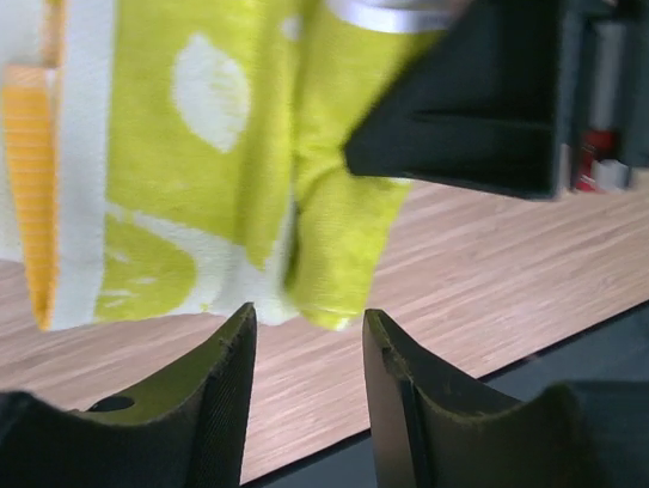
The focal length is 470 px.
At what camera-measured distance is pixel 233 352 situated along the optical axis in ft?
0.345

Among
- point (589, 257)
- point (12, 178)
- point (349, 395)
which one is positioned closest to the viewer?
point (12, 178)

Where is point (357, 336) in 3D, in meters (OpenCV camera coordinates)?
(0.018, 0.049, 0.246)

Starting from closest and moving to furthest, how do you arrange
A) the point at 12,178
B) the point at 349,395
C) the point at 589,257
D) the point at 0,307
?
the point at 12,178
the point at 0,307
the point at 349,395
the point at 589,257

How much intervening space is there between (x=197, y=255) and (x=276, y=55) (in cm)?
8.1

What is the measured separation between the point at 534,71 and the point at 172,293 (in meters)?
0.147

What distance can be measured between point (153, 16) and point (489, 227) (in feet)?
0.616

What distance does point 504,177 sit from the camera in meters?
0.156

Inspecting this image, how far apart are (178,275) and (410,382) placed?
122mm

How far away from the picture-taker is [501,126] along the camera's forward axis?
0.489 feet

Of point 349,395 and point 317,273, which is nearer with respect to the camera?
point 317,273

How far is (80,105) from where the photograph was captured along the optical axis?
15.6cm

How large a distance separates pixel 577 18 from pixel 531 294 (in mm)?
195

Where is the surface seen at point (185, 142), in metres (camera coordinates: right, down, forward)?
(-0.051, -0.037, 0.173)

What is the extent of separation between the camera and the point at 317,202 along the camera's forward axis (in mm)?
190

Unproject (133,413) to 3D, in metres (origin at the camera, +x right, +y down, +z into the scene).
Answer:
(-0.029, 0.025, 0.069)

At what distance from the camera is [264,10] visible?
0.564 feet

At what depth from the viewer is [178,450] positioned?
2.40 inches

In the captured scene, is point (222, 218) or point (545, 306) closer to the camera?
point (222, 218)

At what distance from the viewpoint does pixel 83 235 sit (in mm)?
162

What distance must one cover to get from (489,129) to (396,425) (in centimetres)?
10.5

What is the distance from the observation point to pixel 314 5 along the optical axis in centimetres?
17.6

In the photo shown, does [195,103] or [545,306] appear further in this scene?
[545,306]
